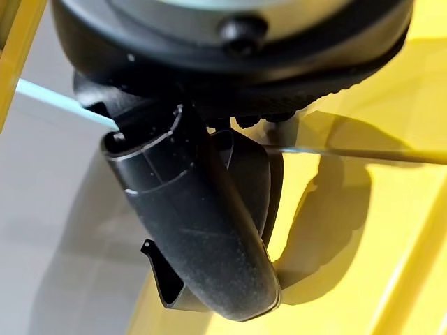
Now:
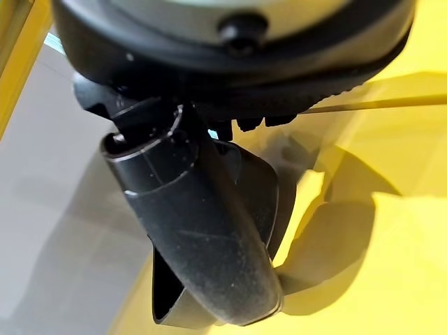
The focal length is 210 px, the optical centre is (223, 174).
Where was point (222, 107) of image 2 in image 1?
on the gripper
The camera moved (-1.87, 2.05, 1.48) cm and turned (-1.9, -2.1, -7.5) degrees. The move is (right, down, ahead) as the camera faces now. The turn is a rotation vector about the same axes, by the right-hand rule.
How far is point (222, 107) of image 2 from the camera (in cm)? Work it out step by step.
Match in image 1: it moves with the camera, so can't triangulate
Depth by eye ≈ 6.4 cm
